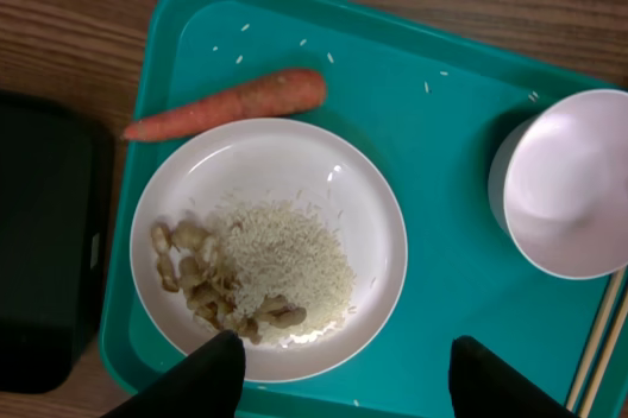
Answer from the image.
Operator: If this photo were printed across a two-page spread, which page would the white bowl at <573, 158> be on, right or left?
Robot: Right.
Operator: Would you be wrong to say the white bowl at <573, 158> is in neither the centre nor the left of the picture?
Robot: No.
